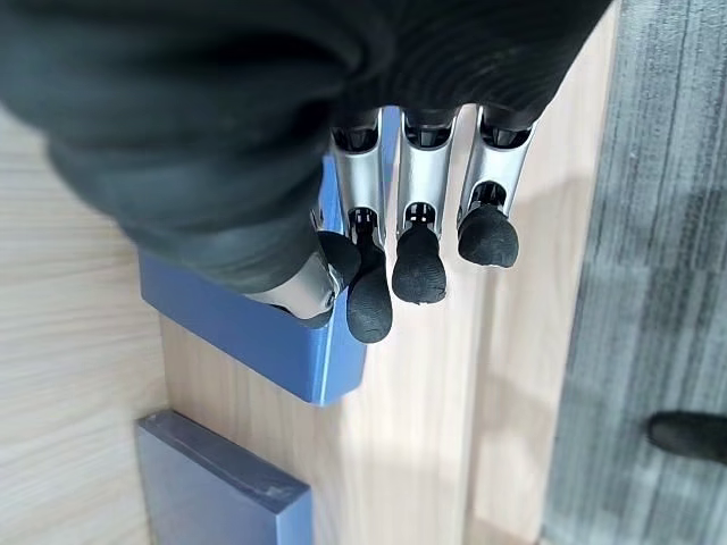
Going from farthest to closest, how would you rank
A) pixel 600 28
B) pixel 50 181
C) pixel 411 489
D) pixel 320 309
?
pixel 600 28 > pixel 50 181 > pixel 411 489 > pixel 320 309

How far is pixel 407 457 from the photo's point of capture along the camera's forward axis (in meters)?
0.23

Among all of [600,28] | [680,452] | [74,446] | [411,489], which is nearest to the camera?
[411,489]

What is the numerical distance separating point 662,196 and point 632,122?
111 mm

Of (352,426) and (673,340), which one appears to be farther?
(673,340)

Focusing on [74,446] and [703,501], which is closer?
[74,446]

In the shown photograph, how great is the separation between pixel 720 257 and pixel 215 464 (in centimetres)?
65.0

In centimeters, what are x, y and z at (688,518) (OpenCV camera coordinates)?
(50.8, 34.0, 51.1)

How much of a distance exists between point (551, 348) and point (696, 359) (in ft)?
0.61

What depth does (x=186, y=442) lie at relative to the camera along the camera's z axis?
0.35m

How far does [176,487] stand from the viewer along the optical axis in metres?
0.35

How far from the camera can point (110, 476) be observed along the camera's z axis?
0.37 metres

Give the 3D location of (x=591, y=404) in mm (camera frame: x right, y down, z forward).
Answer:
(391, 185, 568)

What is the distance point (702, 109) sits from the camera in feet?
1.45

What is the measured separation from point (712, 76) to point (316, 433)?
0.63 meters

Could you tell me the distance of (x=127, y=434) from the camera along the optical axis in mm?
378

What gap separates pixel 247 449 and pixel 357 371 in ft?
0.57

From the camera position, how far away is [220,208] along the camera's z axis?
58 millimetres

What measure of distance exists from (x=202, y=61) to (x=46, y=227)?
1.137 ft

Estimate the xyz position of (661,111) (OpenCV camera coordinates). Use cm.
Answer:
(41.9, -23.5, 46.7)

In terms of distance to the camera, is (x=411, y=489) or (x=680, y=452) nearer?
(x=411, y=489)

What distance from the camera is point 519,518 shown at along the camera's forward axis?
0.59 meters

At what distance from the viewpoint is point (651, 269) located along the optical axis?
501mm
